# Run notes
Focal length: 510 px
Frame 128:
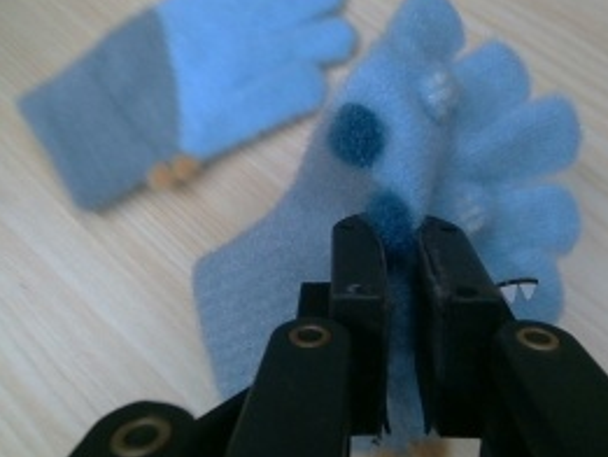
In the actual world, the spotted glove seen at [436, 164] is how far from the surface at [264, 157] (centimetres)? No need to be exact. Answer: about 12 cm
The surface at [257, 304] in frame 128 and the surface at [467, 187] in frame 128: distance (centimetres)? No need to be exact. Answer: about 5 cm
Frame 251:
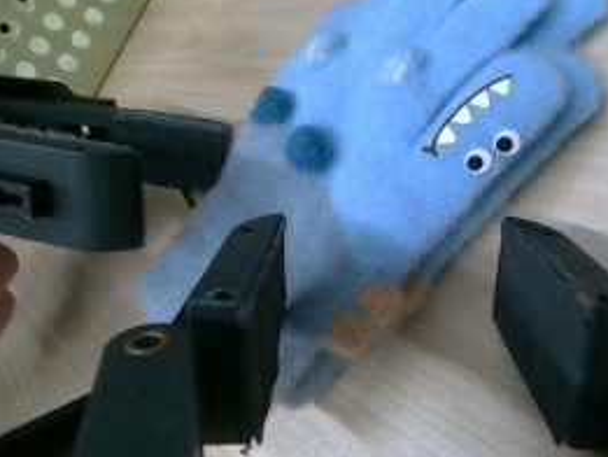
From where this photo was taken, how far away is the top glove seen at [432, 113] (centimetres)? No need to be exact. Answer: about 12 cm
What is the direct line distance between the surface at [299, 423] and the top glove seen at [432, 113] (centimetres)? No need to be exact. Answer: about 9 cm
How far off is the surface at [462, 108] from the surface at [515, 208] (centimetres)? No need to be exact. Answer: about 3 cm
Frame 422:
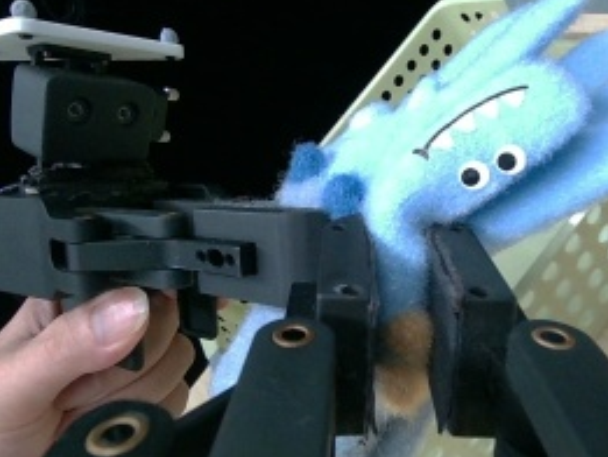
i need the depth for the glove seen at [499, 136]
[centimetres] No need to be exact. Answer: about 9 cm
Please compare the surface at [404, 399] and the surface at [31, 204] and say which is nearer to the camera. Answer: the surface at [404, 399]
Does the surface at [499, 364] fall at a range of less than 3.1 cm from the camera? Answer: no
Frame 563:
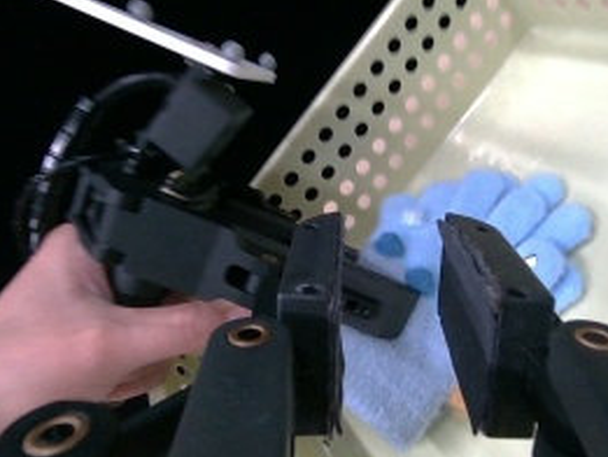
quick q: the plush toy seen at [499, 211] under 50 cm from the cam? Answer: yes
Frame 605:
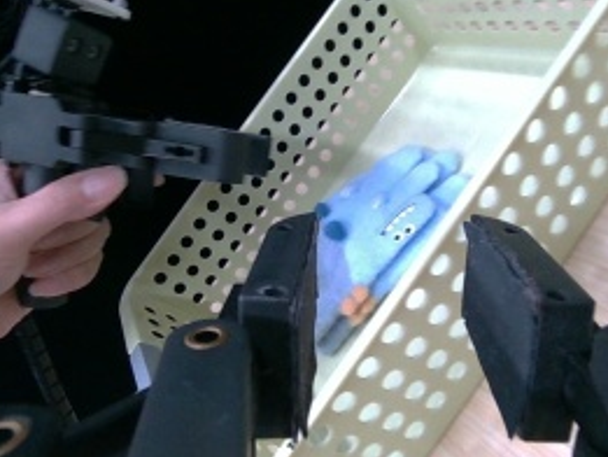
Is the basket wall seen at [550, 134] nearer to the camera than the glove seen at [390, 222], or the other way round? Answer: the basket wall
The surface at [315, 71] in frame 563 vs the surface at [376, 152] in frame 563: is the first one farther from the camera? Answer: yes
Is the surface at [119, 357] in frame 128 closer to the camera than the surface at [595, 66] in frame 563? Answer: yes
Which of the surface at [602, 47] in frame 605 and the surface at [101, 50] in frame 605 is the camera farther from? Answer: the surface at [101, 50] in frame 605
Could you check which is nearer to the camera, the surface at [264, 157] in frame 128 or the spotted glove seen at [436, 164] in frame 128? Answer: the spotted glove seen at [436, 164] in frame 128
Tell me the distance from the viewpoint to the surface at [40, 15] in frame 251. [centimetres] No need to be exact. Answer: about 27 cm
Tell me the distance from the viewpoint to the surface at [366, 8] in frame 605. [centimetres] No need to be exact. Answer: about 34 cm
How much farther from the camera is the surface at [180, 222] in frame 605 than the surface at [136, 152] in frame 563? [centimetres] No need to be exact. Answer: 15 cm
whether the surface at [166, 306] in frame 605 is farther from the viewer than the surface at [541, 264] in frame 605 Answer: yes
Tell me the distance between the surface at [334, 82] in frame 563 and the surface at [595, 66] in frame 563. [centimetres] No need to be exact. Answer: about 14 cm
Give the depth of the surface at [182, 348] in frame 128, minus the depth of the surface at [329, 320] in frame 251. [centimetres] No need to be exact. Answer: 7 cm
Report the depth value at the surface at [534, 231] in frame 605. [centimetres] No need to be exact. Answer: about 20 cm
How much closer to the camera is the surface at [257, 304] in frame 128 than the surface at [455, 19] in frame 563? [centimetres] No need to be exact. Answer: 17 cm
